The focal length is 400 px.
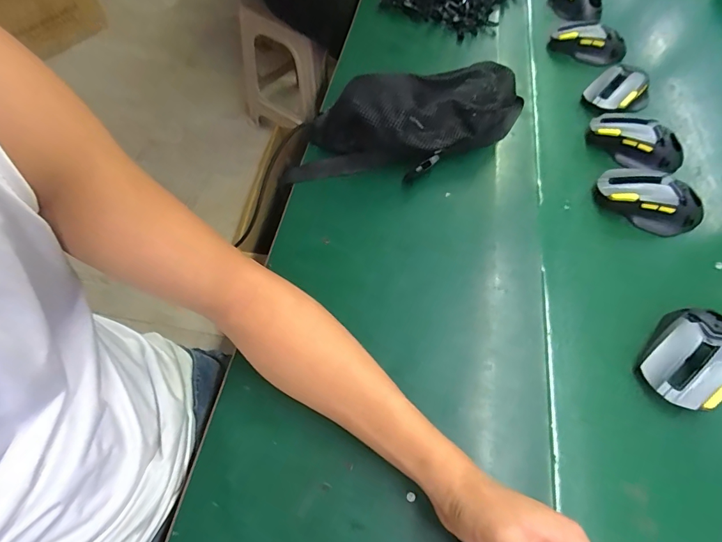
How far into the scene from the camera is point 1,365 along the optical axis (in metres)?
0.23

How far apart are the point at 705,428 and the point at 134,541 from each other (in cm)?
113.6

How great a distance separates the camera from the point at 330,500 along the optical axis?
0.33 meters

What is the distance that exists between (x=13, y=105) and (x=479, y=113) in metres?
0.44

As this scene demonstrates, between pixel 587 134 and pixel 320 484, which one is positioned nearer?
pixel 320 484

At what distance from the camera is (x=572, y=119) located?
577 millimetres

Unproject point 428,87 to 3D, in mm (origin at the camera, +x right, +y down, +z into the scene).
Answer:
(85, -231, 501)

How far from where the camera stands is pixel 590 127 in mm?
543

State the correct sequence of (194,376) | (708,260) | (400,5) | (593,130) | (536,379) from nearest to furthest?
(536,379), (194,376), (593,130), (400,5), (708,260)

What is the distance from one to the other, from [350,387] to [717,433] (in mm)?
1023

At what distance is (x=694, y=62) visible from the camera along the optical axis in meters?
1.07

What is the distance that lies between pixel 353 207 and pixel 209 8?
1817 mm

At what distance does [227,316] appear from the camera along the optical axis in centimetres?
32.9

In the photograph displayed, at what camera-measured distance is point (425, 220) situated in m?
0.48

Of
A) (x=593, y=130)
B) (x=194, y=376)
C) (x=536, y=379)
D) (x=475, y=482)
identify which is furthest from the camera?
(x=593, y=130)

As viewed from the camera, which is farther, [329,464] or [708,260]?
[708,260]

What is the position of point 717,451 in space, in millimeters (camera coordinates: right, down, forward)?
(795, 402, 888)

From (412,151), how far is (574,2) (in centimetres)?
51.0

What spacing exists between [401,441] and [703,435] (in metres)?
1.00

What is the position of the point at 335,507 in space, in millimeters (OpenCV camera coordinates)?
(-21, 195, 329)

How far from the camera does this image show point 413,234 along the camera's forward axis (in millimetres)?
468

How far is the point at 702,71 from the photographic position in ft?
3.48

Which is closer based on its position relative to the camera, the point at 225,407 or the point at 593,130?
the point at 225,407
